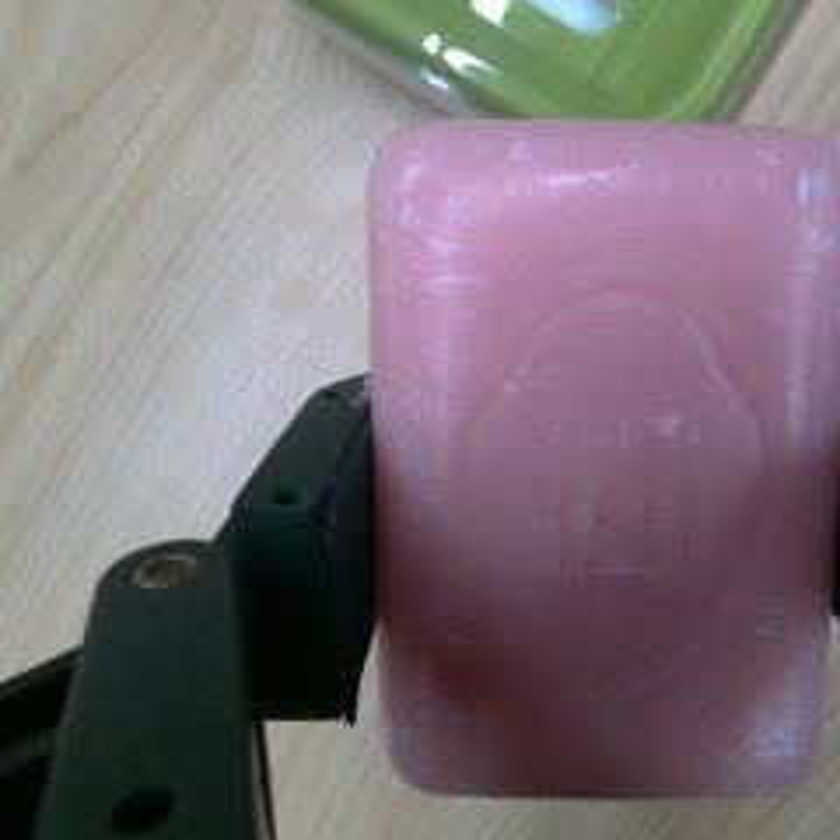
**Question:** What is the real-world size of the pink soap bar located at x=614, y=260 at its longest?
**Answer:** 2.8 inches

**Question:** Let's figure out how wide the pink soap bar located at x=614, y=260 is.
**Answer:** 1.9 inches

